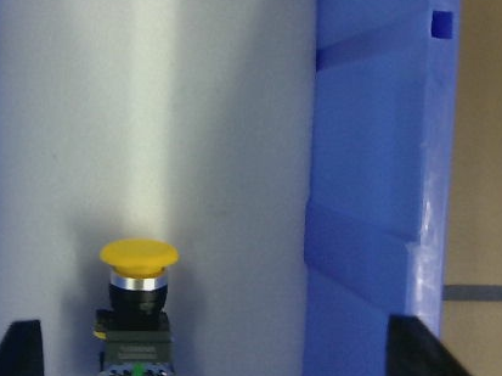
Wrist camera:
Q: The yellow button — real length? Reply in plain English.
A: I'd say 3.8 cm.
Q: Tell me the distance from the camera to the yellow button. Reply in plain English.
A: About 27.5 cm from the camera.
